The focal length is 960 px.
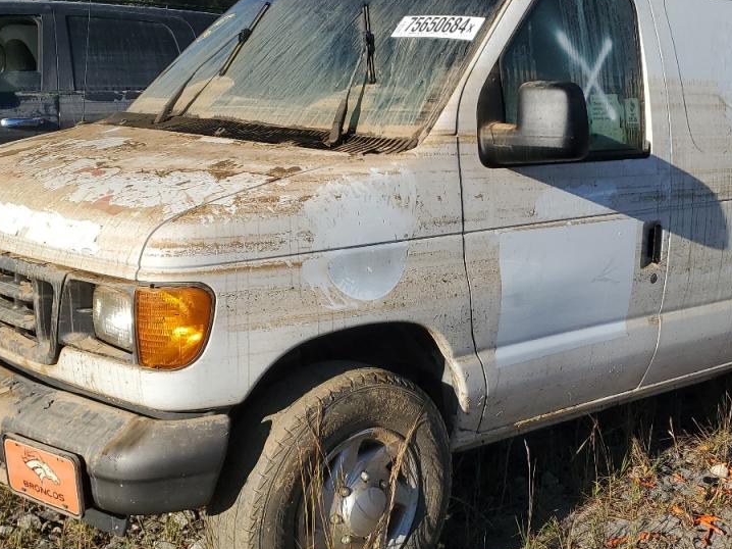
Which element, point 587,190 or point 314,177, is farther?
point 587,190

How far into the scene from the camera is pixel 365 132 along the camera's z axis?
314 centimetres

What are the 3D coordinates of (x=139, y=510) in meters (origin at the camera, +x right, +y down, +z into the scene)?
(-0.60, 0.62, 2.59)

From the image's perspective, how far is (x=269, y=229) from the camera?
8.65 feet

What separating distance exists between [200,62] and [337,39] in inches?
30.9

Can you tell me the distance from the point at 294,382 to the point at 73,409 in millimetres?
616

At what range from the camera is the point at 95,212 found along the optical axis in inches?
107

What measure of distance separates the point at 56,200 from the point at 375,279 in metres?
0.96

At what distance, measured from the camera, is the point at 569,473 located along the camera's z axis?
4213 mm

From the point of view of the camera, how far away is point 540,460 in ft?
14.2

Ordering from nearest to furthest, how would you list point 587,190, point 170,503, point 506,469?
point 170,503 → point 587,190 → point 506,469

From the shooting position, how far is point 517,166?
3.18 metres

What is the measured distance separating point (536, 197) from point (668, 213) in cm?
73

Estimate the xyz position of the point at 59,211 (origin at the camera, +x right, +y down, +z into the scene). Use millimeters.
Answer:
(-874, -180, 2806)

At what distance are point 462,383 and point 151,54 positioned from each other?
451 centimetres

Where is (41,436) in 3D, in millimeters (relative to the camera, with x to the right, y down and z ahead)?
(-889, 443, 2701)

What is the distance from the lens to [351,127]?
3182 millimetres

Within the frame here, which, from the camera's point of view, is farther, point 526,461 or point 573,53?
point 526,461

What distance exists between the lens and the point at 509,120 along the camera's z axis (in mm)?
3248

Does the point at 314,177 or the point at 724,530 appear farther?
the point at 724,530

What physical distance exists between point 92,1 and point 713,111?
183 inches

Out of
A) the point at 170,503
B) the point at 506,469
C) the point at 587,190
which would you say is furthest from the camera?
the point at 506,469

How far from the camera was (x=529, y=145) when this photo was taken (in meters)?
3.00
